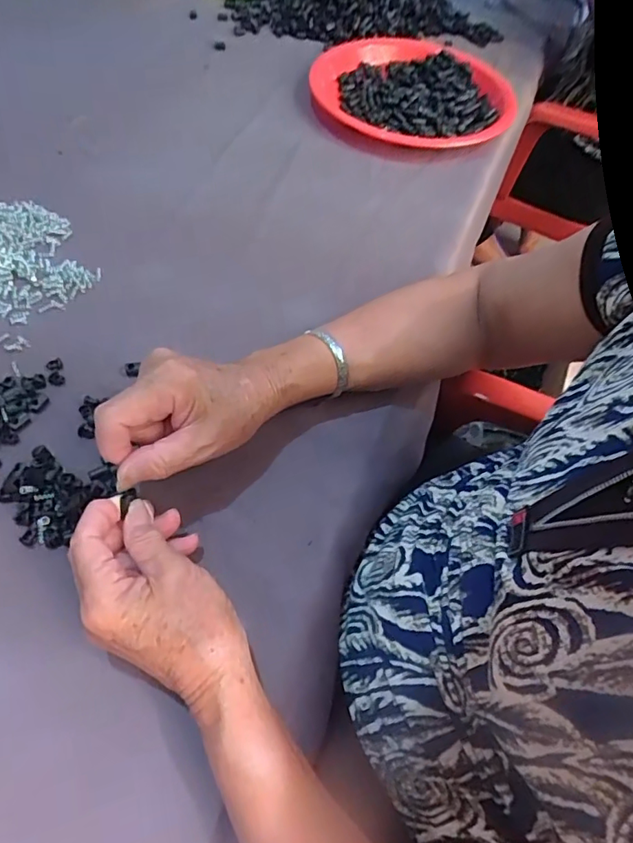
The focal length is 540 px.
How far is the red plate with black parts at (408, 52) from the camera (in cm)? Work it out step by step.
Opposite edges: (308, 82), (516, 100)
True span ≈ 27.6 cm
Apparent span = √((516 − 308)² + (100 − 82)²) = 209 px
Depth = focal length × true span / apparent span = 540 × 27.6 / 209 = 71.3 cm
